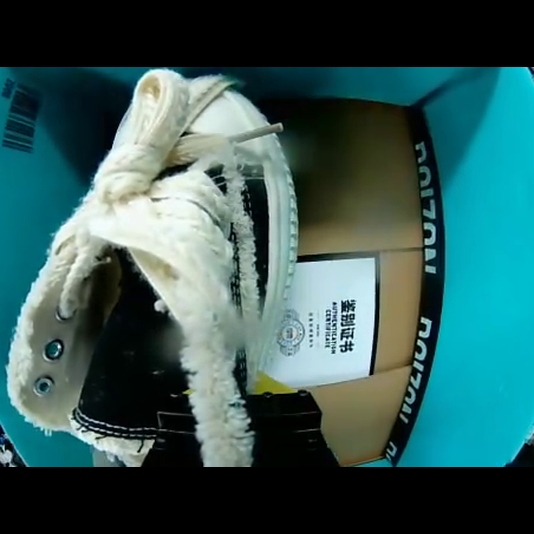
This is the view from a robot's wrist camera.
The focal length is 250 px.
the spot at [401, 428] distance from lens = 19.7 cm.
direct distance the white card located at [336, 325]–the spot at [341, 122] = 17.3 cm.
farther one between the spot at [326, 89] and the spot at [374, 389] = The spot at [374, 389].
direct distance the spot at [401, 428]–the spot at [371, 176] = 25.3 cm.
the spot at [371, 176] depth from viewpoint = 18.7 cm.
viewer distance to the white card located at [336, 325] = 20.1 cm.
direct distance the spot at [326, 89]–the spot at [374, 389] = 27.0 cm.
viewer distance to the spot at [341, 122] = 18.1 cm.
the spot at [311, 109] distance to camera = 17.9 cm.
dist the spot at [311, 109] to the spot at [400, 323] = 20.2 cm.
